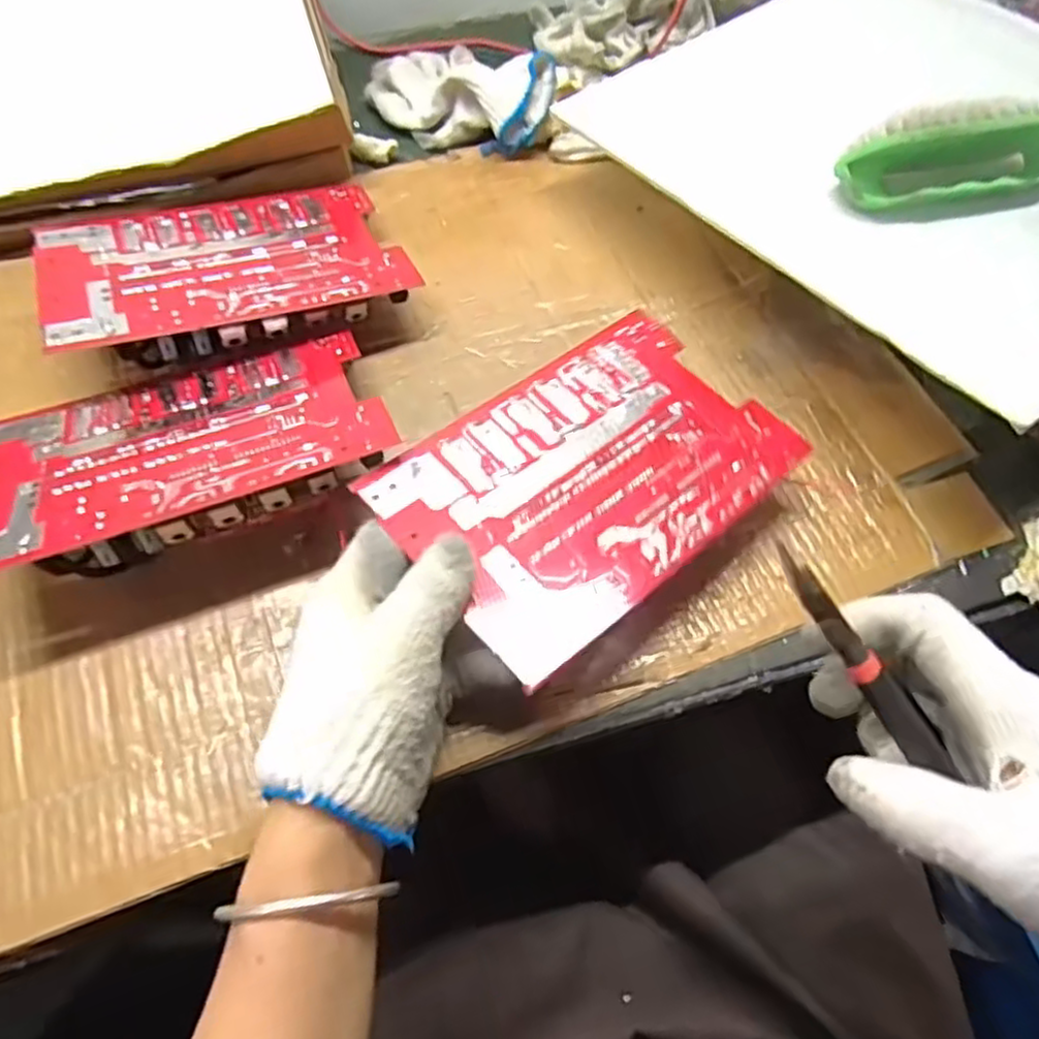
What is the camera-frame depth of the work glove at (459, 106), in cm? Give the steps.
Edge pixels: (364, 91), (554, 97)
Actual span parallel to the image plane: about 14.1 cm
Apparent span = sqrt((554 - 364)^2 + (97 - 91)^2) = 190 px
Focal length: about 730 px
Distance = focal length * actual span / apparent span = 730 * 14.1 / 190 = 54.2 cm
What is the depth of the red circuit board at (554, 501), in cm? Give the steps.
Edge pixels: (478, 637), (760, 403)
Actual span parallel to the image plane: about 18.0 cm
Apparent span = sqrt((760 - 478)^2 + (637 - 403)^2) = 366 px
Distance = focal length * actual span / apparent span = 730 * 18.0 / 366 = 35.9 cm
